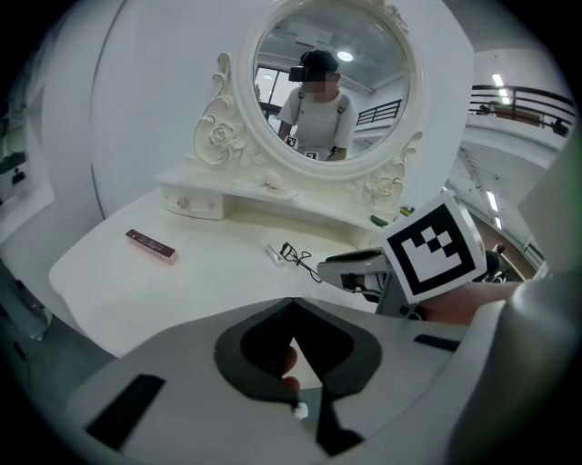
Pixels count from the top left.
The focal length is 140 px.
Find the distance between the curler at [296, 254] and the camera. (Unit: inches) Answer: 11.5 inches
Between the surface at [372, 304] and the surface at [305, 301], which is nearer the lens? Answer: the surface at [305, 301]
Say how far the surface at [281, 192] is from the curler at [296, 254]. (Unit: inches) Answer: 5.6 inches
